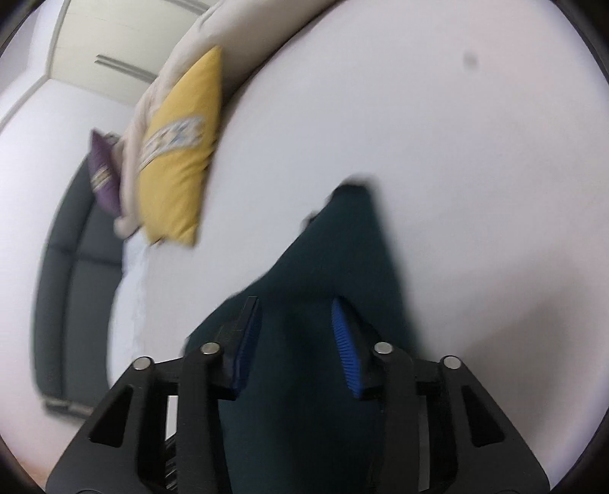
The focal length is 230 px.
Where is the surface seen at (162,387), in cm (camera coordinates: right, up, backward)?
(-4.7, -4.8, -6.3)

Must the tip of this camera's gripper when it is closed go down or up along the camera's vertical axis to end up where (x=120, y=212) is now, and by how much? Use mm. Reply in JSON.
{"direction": "up", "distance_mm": 180}

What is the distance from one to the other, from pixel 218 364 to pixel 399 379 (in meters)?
0.064

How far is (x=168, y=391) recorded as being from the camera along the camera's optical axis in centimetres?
6.4

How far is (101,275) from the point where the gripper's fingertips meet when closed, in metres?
1.532

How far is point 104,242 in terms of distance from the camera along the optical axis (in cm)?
108.9

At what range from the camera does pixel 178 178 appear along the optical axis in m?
0.306

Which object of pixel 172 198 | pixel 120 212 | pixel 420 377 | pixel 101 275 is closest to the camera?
pixel 420 377

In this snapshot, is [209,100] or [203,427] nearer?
[203,427]

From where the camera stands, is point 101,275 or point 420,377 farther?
point 101,275

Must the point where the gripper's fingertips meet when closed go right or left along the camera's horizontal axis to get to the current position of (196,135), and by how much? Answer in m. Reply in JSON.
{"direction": "left", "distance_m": 0.163}

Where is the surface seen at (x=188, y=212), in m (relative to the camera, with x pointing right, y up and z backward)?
(-0.152, 0.054, -0.304)

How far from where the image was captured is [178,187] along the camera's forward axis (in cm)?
30.7

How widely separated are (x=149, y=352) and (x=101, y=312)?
45.27 inches

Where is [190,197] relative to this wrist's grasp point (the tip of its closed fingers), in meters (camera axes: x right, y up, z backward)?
(-0.156, 0.115, -0.183)

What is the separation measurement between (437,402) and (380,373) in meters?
0.026

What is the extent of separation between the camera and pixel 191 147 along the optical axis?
1.046ft

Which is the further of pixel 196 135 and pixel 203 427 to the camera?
pixel 196 135

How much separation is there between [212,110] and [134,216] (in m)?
0.619

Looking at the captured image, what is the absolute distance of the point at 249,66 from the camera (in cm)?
35.1

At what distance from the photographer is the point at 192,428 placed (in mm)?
44

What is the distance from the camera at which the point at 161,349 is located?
11.62 inches

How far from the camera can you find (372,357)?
80 mm

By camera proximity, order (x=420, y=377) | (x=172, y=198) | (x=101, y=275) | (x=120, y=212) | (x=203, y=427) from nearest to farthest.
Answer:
1. (x=203, y=427)
2. (x=420, y=377)
3. (x=172, y=198)
4. (x=120, y=212)
5. (x=101, y=275)

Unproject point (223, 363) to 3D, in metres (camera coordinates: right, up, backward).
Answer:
(-0.027, -0.042, -0.077)

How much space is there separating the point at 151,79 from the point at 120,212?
183.9 cm

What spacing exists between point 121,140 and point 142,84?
69.15 inches
